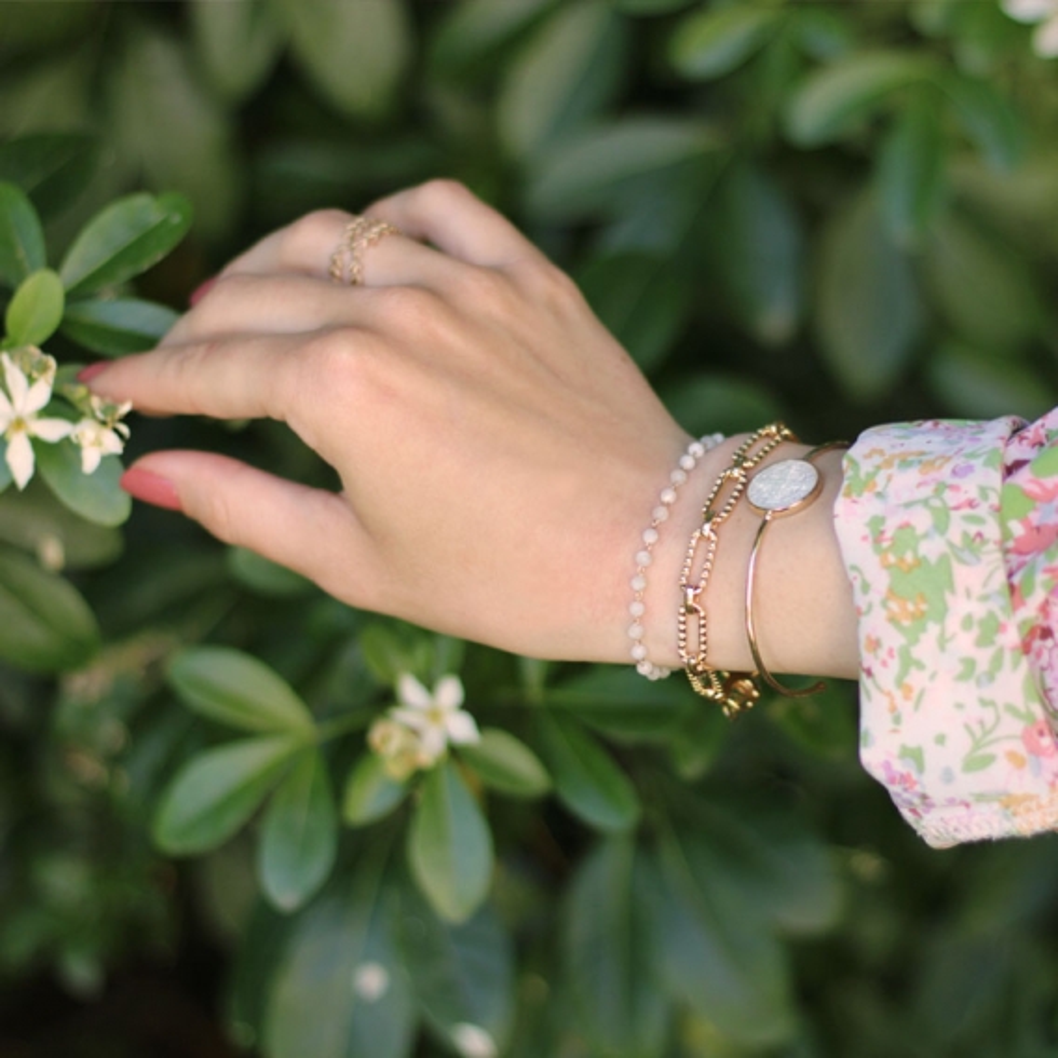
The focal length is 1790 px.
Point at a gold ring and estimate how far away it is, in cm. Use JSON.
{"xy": [356, 248], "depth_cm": 38.6}
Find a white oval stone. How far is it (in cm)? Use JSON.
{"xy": [783, 485], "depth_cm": 35.8}
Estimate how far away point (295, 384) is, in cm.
35.7
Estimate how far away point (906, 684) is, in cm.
33.0
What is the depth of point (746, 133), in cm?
53.2
